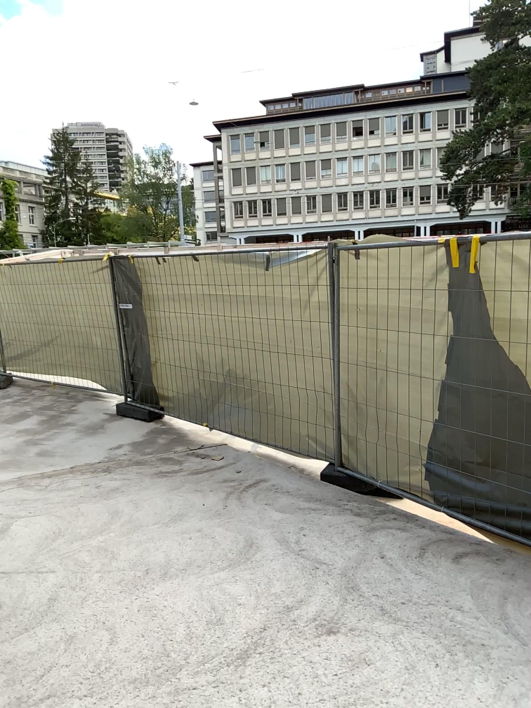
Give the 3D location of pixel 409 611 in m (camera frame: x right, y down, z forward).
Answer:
(0.66, 1.20, 2.74)

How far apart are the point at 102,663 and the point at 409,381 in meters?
2.77

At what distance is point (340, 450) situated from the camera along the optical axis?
193 inches

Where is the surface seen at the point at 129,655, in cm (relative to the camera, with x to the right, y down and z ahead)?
(-58, 129, 251)

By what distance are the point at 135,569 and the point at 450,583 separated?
1696mm

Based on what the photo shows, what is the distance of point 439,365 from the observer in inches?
162

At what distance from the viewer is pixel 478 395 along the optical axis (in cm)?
372

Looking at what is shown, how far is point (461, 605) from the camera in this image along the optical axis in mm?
2764

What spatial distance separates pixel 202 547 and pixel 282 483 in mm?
1267

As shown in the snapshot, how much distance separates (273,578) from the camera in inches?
123

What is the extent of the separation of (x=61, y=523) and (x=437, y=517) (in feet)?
8.41

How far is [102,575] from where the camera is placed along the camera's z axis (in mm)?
3256

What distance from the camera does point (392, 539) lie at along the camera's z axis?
3.54 m

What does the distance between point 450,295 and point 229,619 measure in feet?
7.62

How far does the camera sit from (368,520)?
12.7 ft

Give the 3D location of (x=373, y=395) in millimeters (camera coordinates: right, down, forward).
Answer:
(836, 341, 4613)

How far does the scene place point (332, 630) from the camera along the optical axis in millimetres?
2623
